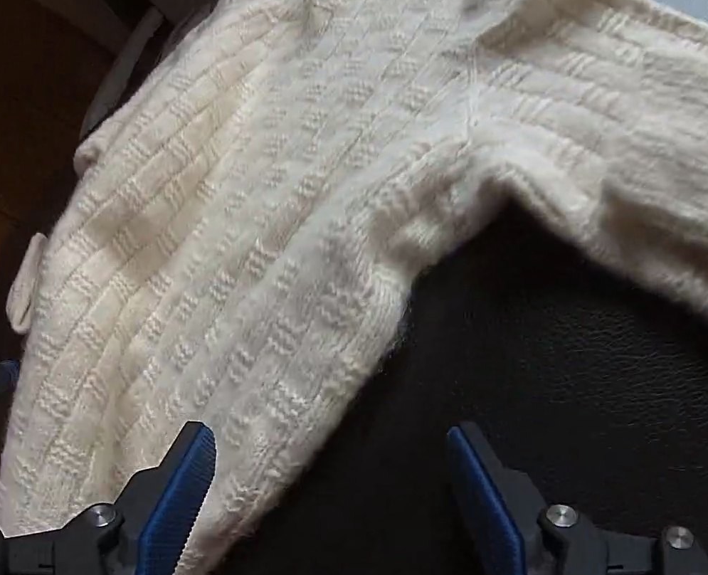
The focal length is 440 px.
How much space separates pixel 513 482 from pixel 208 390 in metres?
0.130

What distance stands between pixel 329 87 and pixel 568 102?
13.1cm

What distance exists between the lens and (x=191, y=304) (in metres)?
0.202

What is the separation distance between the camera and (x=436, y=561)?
108 mm

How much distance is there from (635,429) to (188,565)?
0.167m

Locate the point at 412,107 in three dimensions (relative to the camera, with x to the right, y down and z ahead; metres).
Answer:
(0.027, -0.080, 0.183)

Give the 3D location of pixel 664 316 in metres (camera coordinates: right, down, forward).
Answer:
(0.088, 0.007, 0.102)

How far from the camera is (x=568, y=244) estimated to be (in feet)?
0.416

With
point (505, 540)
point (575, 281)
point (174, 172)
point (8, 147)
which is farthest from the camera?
point (8, 147)

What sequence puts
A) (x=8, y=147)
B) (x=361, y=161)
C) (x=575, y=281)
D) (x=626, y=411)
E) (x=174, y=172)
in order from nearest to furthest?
1. (x=626, y=411)
2. (x=575, y=281)
3. (x=361, y=161)
4. (x=174, y=172)
5. (x=8, y=147)

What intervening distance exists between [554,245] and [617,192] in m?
0.028

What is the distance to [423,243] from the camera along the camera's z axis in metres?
0.152

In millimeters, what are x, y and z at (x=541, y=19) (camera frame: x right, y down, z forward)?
(88, -124, 162)

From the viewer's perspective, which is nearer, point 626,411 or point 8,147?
point 626,411

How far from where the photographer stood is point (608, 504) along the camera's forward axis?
0.297ft

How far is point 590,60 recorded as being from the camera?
5.70 inches

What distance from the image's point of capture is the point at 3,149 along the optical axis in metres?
0.990

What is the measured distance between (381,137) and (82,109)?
5.015 feet

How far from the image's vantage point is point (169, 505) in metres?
0.078

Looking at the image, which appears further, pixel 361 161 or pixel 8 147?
pixel 8 147

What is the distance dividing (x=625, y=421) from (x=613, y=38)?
0.509 ft

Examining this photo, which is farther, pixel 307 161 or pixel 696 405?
pixel 307 161

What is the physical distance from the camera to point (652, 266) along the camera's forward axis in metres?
0.108
